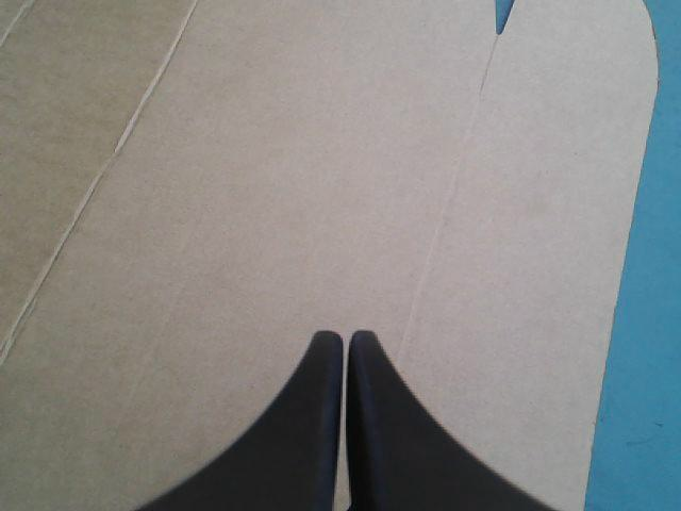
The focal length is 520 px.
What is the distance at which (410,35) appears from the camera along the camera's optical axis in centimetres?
32.9

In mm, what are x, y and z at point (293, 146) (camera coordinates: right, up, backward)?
(-26, 48, -301)

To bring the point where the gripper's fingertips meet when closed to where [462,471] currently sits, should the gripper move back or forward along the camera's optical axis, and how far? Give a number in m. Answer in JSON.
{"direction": "back", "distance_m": 0.054}

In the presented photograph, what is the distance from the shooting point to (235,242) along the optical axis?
281mm

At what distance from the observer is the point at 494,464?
0.838 ft

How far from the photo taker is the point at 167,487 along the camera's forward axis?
243 millimetres

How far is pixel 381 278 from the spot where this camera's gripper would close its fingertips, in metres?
0.159

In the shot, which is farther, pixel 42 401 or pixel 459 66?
pixel 459 66

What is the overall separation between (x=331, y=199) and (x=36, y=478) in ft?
0.634

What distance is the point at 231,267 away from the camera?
277 mm

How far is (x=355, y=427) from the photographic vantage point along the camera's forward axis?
91 mm

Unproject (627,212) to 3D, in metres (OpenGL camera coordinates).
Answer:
(0.162, 0.010, -0.299)

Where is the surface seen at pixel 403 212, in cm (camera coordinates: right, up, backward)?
(3.6, 1.0, -29.2)

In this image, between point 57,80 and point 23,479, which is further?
point 57,80

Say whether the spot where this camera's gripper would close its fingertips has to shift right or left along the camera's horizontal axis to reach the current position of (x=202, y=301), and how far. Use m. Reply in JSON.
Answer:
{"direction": "left", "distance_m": 0.071}

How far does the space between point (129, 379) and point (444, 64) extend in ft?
0.820

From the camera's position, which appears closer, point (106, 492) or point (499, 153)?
point (106, 492)

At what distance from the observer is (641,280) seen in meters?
0.288

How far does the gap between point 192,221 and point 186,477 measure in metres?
0.125

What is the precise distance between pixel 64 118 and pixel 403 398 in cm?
28.2

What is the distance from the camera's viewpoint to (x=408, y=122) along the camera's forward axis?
0.310m

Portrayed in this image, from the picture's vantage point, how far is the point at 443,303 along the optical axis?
0.277 m

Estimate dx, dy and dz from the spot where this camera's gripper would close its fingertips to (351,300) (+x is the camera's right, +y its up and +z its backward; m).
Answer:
(0.005, -0.005, -0.152)

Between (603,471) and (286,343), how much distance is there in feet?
0.546

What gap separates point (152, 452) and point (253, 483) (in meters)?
0.212
